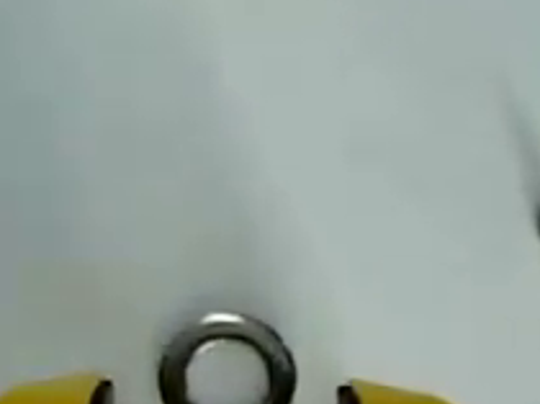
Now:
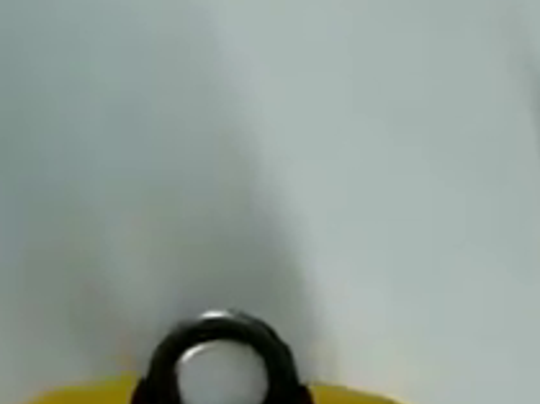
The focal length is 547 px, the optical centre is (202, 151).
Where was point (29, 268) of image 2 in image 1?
[52, 266]
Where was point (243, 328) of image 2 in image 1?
[246, 330]
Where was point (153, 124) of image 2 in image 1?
[171, 143]
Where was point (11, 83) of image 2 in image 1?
[46, 101]
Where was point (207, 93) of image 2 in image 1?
[220, 119]
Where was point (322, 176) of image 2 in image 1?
[320, 195]
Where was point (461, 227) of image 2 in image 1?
[445, 246]
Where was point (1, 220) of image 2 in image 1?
[29, 220]
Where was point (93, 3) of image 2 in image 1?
[124, 36]
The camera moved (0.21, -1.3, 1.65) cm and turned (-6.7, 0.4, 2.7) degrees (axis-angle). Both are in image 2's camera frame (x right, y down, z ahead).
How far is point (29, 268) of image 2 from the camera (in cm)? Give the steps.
Match in image 1: (52, 266)
Lens distortion: too large to triangulate
Estimated depth ~ 13.0 cm
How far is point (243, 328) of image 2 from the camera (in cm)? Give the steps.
Match in image 1: (246, 330)
Lens distortion: too large to triangulate
Estimated depth ~ 12.4 cm
